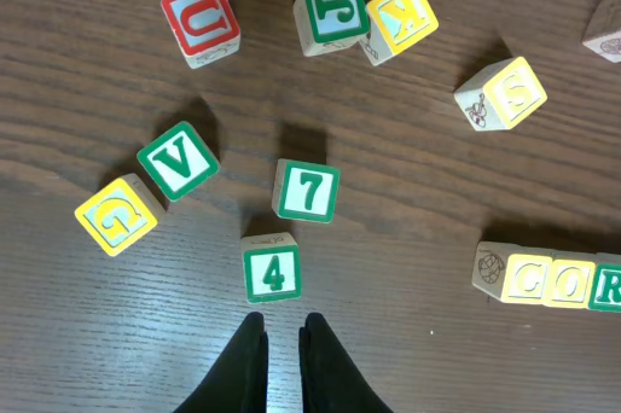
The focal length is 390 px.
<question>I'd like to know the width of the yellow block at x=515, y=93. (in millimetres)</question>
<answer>30 millimetres</answer>
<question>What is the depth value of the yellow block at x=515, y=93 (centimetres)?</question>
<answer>21.5 centimetres</answer>
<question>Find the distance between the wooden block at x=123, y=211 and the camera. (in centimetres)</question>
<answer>19.5 centimetres</answer>
